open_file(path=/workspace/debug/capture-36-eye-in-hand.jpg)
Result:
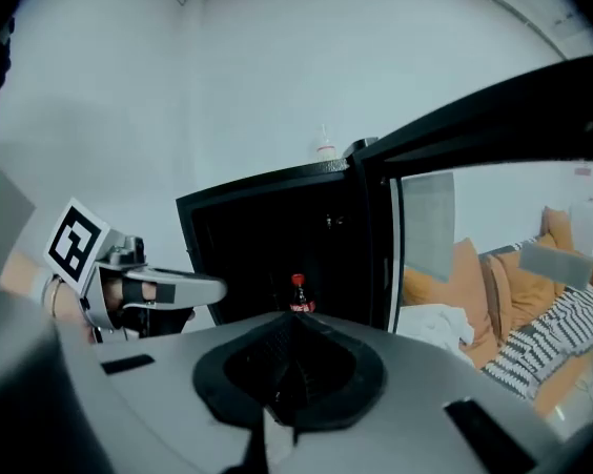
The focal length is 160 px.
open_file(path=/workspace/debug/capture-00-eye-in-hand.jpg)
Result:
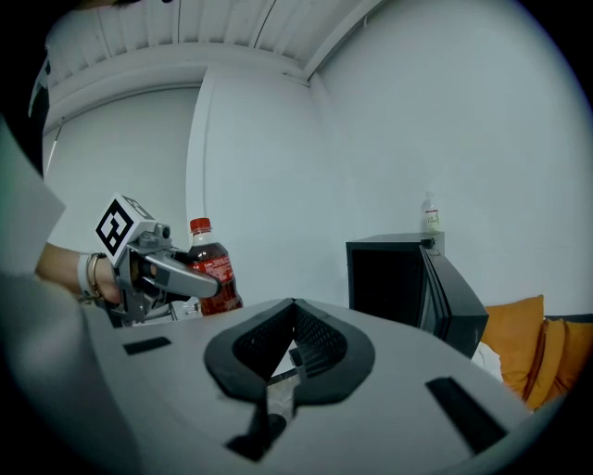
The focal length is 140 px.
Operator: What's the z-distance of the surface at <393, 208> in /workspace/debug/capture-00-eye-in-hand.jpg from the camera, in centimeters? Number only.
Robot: 73.7
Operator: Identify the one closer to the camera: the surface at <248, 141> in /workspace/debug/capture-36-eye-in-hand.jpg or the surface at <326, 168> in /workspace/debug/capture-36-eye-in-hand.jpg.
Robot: surface at <326, 168> in /workspace/debug/capture-36-eye-in-hand.jpg
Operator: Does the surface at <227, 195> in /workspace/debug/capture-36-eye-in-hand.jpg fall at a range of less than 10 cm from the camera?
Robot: No
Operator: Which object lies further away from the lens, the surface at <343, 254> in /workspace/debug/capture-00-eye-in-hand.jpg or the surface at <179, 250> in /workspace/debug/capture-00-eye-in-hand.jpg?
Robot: surface at <343, 254> in /workspace/debug/capture-00-eye-in-hand.jpg
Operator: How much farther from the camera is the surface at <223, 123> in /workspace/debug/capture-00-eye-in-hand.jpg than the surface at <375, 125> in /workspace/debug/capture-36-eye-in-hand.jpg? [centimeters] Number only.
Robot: 23.9
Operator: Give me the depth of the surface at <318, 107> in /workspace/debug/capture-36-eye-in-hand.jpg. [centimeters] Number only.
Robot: 50.1
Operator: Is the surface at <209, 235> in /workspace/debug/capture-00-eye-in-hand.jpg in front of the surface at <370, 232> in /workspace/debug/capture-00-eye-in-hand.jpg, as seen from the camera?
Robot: Yes
